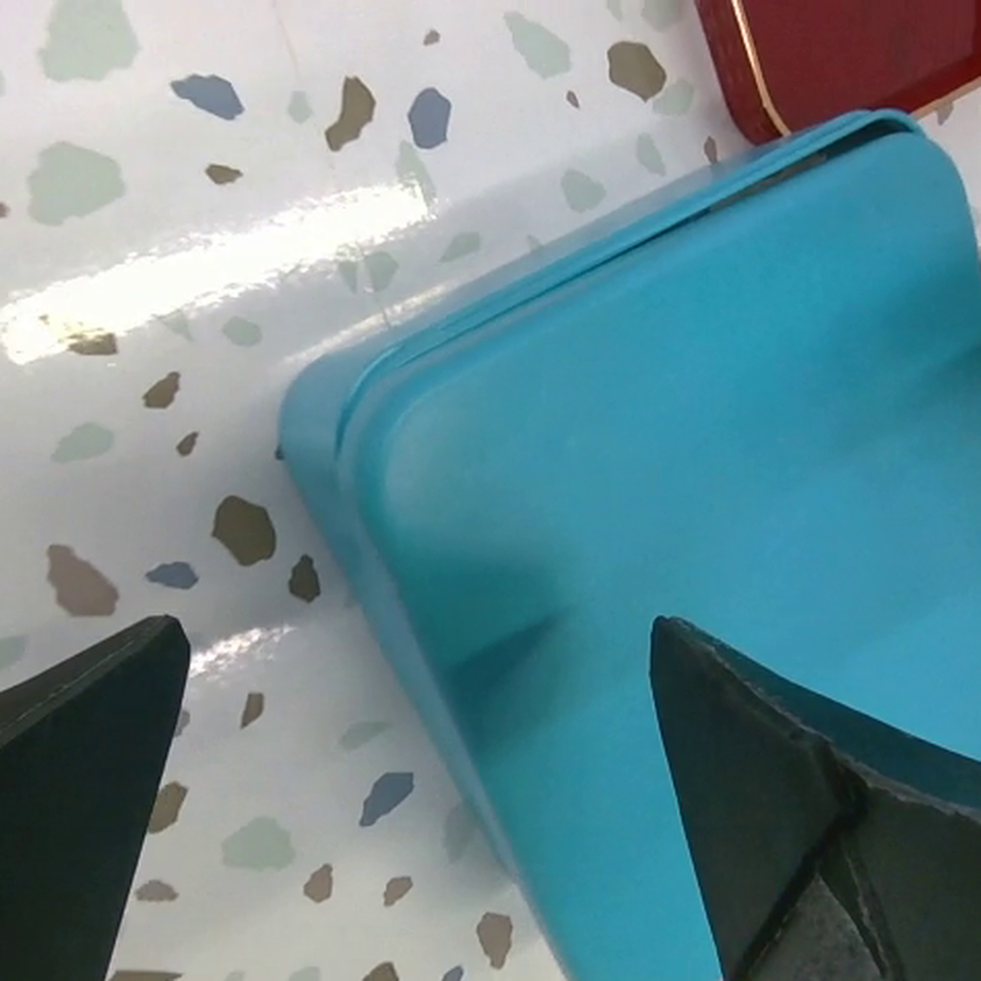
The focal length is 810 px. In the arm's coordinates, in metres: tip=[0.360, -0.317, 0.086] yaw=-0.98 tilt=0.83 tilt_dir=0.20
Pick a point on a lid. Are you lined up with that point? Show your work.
Lid: pixel (825, 56)
Spot straight below the gripper: (401, 626)
Error right in the image ≈ 0.172 m
Error up in the image ≈ 0.163 m
Image right, in the arm's axes = (cos(yaw), sin(yaw)) = (cos(-0.98), sin(-0.98)) = (0.557, -0.830)
Image up, in the arm's axes = (-sin(yaw), cos(yaw)) = (0.830, 0.557)
Move = error right · image right + error up · image up = 0.172 · (0.557, -0.830) + 0.163 · (0.830, 0.557) = (0.231, -0.052) m
Target = tip + move = (0.360, -0.317) + (0.231, -0.052) = (0.591, -0.369) m
Length of the move = √(0.231² + (-0.052)²) = 0.237 m
Lined up (within 0.02 m)? 0.237 ≥ 0.02, so no
